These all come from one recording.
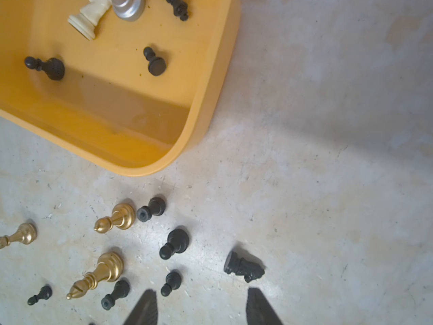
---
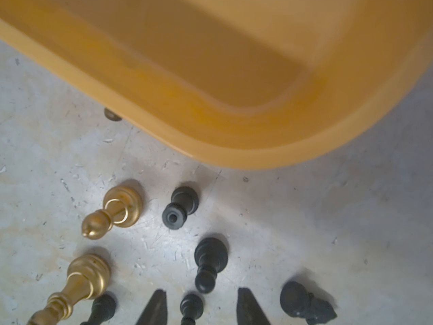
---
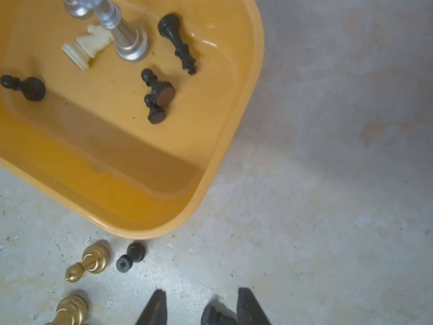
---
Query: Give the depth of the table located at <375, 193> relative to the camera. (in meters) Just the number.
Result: 0.189
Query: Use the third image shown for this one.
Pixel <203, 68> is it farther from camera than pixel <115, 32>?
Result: yep
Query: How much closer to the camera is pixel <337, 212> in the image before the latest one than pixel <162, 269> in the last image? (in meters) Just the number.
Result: 0.076
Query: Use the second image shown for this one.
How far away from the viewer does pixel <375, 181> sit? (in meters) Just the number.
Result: 0.129
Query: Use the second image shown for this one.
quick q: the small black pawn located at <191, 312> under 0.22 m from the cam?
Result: yep
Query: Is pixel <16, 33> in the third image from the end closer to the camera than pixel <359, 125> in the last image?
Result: nope
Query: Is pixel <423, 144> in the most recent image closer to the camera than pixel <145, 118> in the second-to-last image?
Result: nope
